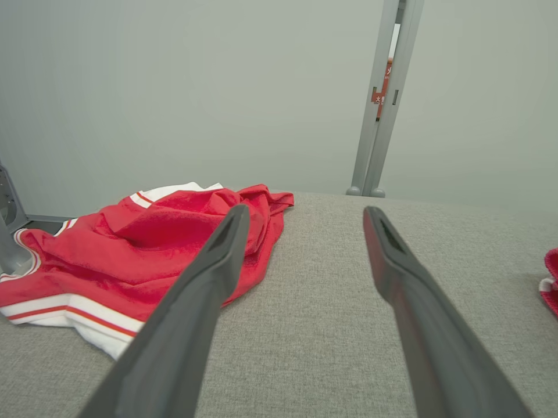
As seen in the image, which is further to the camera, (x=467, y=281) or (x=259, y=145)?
(x=259, y=145)

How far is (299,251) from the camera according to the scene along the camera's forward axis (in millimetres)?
310

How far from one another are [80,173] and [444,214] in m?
0.874

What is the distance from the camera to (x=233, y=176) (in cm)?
76.7

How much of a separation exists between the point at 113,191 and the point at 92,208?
9.5cm

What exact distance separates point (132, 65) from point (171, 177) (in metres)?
0.279

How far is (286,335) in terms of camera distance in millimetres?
225

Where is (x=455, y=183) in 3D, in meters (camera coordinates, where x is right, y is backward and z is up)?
(0.479, -0.737, 0.068)

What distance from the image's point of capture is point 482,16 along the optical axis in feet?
1.784

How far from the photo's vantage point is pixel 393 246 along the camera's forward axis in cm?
8.5

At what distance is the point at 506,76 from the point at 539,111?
13.3 cm

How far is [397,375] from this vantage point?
199 mm

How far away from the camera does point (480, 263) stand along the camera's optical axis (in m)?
0.301

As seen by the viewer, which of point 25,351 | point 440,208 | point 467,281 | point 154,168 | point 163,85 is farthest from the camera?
point 154,168

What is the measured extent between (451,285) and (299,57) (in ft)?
1.811

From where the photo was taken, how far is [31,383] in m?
0.195

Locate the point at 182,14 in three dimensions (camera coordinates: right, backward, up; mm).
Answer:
(-204, -586, 411)

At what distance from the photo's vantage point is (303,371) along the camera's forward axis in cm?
20.2

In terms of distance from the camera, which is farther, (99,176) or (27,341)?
(99,176)

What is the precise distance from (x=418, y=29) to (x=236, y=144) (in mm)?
484

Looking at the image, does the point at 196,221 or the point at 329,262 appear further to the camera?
the point at 329,262

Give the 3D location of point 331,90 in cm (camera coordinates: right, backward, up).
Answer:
(12.2, -64.6, 27.6)

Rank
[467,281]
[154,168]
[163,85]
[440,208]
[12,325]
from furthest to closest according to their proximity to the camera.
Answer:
1. [154,168]
2. [163,85]
3. [440,208]
4. [467,281]
5. [12,325]
